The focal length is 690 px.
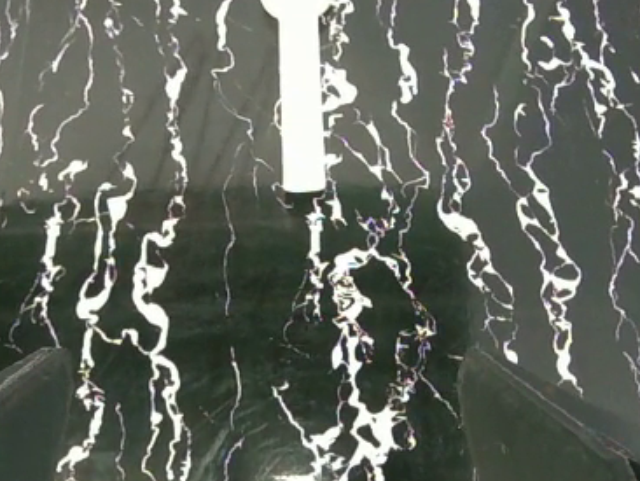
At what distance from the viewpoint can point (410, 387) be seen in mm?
447

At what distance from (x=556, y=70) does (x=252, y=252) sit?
26.9cm

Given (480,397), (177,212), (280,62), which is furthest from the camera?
(280,62)

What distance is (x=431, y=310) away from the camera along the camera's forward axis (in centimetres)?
46.6

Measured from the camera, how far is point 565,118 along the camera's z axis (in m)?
0.520

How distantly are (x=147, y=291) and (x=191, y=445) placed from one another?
4.36 inches

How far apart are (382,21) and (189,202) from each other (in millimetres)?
211

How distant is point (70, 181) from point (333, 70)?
0.216 m

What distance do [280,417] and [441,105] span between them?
25.8 centimetres

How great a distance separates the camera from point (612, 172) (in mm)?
503

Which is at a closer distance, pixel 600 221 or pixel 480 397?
pixel 480 397

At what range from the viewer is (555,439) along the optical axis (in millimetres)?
103

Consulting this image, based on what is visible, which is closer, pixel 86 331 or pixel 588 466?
pixel 588 466

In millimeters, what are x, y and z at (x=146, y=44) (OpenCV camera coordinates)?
(-139, -156, 546)

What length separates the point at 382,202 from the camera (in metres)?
0.496

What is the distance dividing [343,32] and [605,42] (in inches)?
7.87

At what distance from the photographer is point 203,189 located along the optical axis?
49.9cm

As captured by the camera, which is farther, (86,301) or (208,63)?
(208,63)

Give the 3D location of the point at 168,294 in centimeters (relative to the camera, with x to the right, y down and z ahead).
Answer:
(-10.6, 3.8, 47.0)

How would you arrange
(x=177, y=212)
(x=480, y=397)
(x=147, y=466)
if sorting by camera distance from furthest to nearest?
(x=177, y=212) → (x=147, y=466) → (x=480, y=397)

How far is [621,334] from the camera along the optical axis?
1.507ft

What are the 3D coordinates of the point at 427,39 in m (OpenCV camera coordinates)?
(0.082, -0.155, 0.546)

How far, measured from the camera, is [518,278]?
18.66 inches
